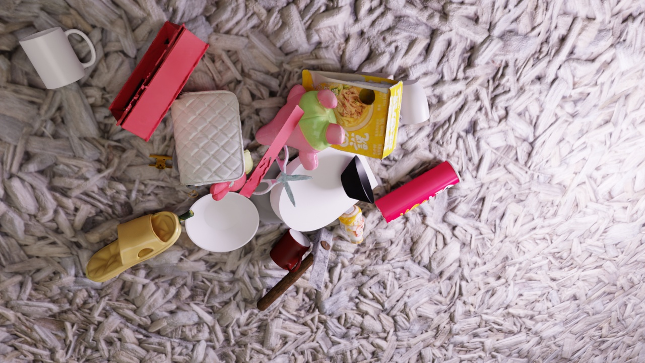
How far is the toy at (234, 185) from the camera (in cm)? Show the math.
Edges: (252, 158), (213, 199)
Physical size ≈ 12.8 cm
Size in pixels = sqrt((252 - 213)^2 + (199 - 158)^2) = 57 px
Focal length ≈ 460 px
Depth = focal length * physical size / size in pixels = 460 * 12.8 / 57 = 103.3 cm
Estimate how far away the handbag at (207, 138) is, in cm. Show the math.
Edges: (206, 90), (206, 185)
Physical size ≈ 19.7 cm
Size in pixels = 185 - 90 = 95 px
Depth = focal length * physical size / size in pixels = 460 * 19.7 / 95 = 95.4 cm
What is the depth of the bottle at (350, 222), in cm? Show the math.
Edges: (354, 205), (354, 243)
Physical size ≈ 10.2 cm
Size in pixels = 243 - 205 = 38 px
Depth = focal length * physical size / size in pixels = 460 * 10.2 / 38 = 123.5 cm
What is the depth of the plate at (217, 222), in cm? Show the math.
Edges: (185, 222), (259, 222)
Physical size ≈ 18.1 cm
Size in pixels = 259 - 185 = 74 px
Depth = focal length * physical size / size in pixels = 460 * 18.1 / 74 = 112.5 cm
